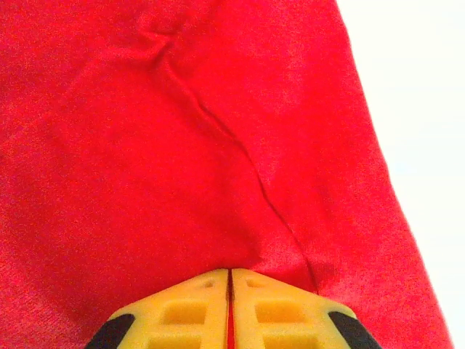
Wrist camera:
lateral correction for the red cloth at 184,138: Left.
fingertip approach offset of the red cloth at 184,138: 21mm.
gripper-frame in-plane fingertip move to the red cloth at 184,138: Left by 15mm, up by 42mm.
